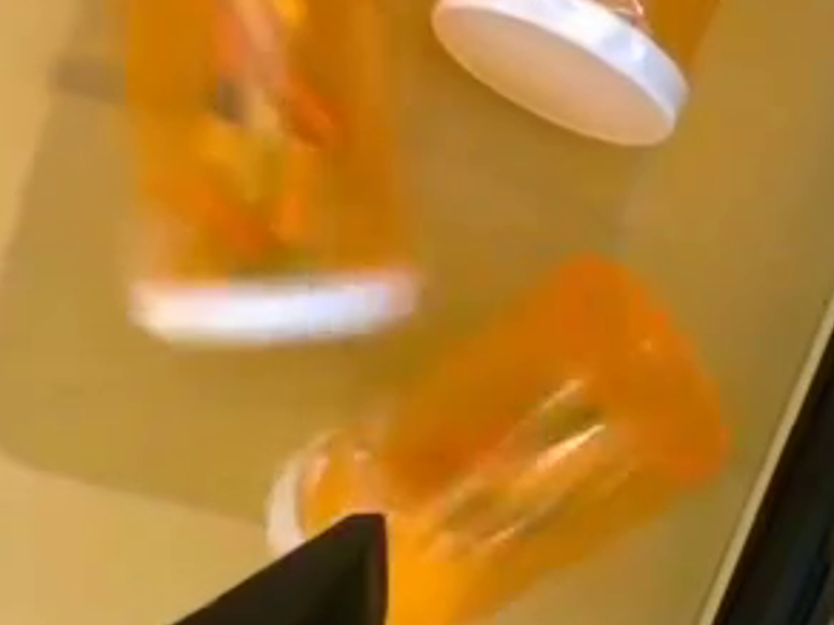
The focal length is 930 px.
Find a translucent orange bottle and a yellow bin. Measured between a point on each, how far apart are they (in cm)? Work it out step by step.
Translucent orange bottle: at (224, 209), depth ≈ 16.0 cm
Yellow bin: at (7, 509), depth ≈ 16.9 cm
Difference in the image plane ≈ 6.9 cm
Depth difference = 16.9 - 16.0 = 0.9 cm
Total distance = sqrt(difference in the image plane^2 + depth difference^2) = sqrt(6.9^2 + 0.9^2) = 7.0 cm
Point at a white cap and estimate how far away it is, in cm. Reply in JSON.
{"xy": [604, 81], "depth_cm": 14.7}
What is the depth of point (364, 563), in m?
0.092
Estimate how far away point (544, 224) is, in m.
0.190
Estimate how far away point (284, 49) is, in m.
0.156
